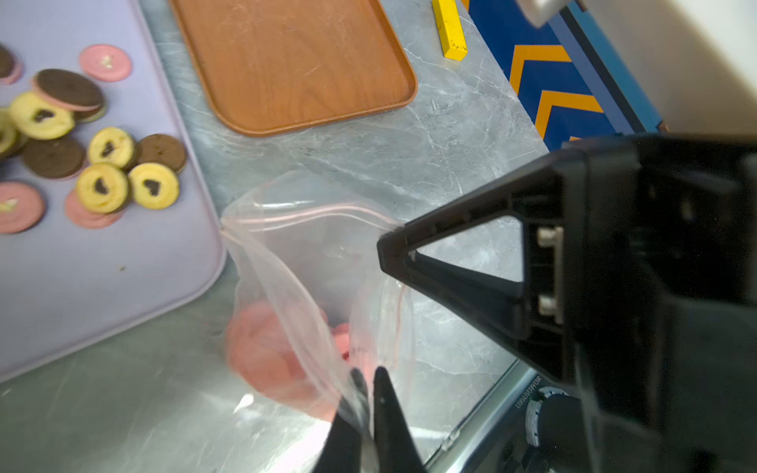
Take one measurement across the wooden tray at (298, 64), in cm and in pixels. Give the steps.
True size ≈ 22.3 cm
Opposite edges: (194, 67), (411, 67)
Size in pixels = 411 - 194 = 217 px
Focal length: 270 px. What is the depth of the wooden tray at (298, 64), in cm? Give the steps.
Depth = focal length * true size / size in pixels = 270 * 22.3 / 217 = 27.7 cm
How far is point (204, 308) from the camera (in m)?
0.193
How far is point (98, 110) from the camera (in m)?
0.193
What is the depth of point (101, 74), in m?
0.202
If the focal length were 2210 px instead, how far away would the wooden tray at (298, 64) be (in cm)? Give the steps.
Depth = focal length * true size / size in pixels = 2210 * 22.3 / 217 = 227.1 cm
